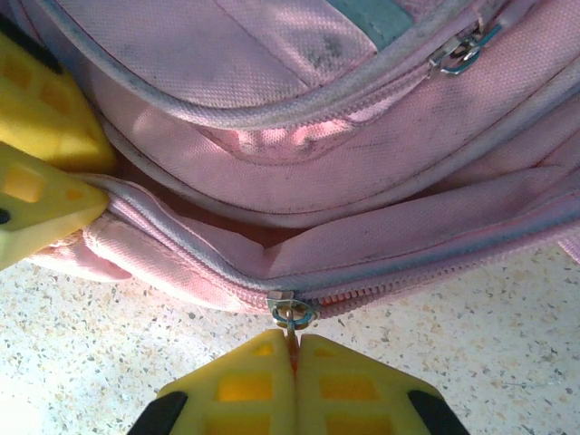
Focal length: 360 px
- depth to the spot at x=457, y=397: 150 millimeters
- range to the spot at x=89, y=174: 126 millimeters
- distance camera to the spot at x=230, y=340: 179 millimeters
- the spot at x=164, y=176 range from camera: 125 millimeters
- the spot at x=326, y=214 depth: 120 millimeters
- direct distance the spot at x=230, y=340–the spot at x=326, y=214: 96 millimeters
